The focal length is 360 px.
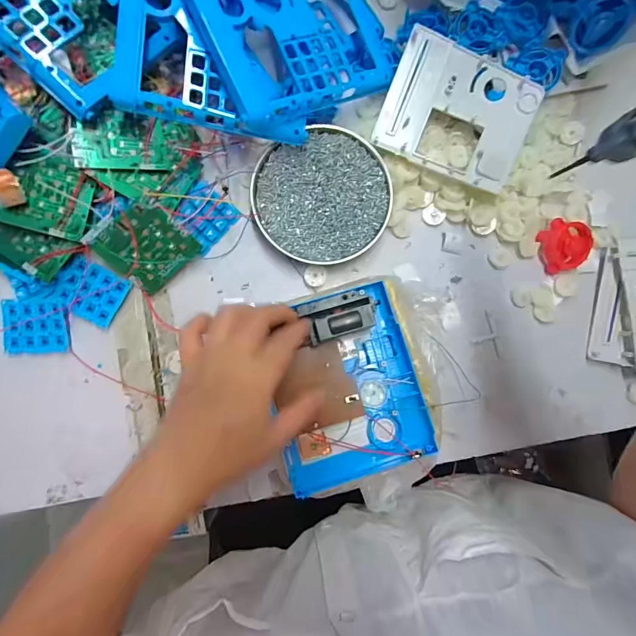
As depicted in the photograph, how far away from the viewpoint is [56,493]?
0.336 m

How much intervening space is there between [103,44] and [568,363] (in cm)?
55.1

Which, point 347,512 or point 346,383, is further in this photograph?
point 347,512

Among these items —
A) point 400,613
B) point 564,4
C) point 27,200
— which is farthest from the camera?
point 564,4

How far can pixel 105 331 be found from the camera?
1.132 feet

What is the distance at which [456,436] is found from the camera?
14.76 inches

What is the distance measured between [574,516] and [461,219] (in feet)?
0.987

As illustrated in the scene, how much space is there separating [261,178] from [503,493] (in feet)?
1.386

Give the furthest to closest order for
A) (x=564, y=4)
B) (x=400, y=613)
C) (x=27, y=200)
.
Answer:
(x=564, y=4) → (x=27, y=200) → (x=400, y=613)

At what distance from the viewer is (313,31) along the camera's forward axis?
32.9 centimetres

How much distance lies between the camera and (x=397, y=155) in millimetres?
366

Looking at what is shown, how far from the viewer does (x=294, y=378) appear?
32.5 cm

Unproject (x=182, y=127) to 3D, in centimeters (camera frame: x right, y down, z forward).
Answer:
(-13.6, -19.2, 36.4)

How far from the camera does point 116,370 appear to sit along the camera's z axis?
346mm

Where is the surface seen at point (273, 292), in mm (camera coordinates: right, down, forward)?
(-46, -26, 372)

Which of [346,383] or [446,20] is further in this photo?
[446,20]

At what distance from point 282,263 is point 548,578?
0.341 meters

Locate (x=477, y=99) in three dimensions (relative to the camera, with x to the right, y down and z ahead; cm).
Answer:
(15.9, -21.8, 36.0)

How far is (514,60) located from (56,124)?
44.5 cm

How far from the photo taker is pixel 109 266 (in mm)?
339

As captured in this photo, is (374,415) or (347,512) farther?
(347,512)

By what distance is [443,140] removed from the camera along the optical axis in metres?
0.379
